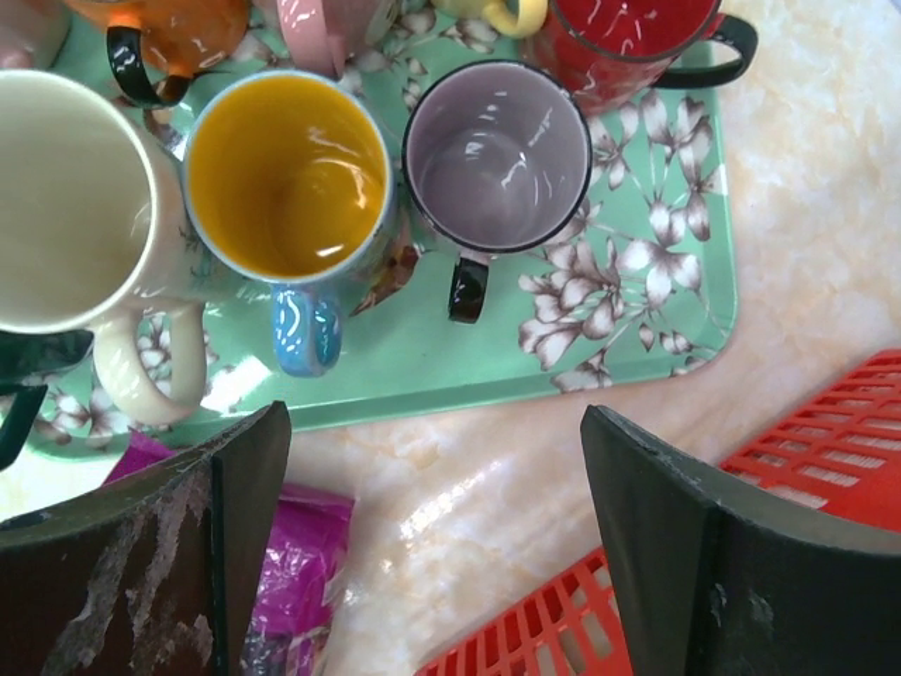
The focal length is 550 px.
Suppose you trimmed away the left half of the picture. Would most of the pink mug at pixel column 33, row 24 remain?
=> no
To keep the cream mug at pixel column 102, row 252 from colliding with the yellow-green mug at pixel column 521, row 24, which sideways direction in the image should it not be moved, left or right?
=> right
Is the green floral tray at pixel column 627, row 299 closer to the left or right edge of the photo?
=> right
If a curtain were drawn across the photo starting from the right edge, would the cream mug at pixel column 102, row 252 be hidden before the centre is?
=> no
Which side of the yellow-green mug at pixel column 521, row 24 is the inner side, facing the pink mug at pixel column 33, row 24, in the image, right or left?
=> left
